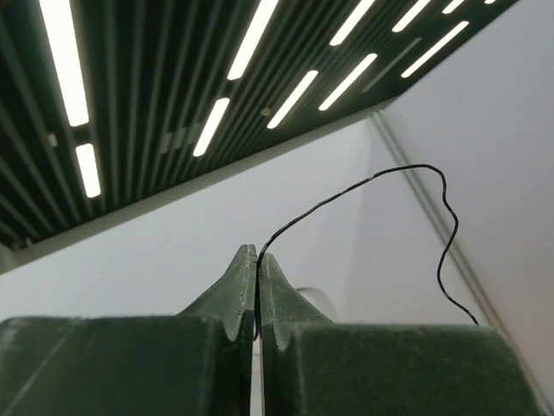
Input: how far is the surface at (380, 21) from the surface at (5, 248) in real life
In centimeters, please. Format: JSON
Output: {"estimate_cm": 310.7}
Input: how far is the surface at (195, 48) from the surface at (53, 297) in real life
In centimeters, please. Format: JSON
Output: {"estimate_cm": 139.9}
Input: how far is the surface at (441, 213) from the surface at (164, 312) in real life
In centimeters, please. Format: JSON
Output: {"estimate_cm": 75.7}
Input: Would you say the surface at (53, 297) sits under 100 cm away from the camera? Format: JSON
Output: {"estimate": true}
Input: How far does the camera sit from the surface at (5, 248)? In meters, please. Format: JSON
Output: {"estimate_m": 2.728}
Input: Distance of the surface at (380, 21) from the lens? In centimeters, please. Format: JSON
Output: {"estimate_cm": 235.5}
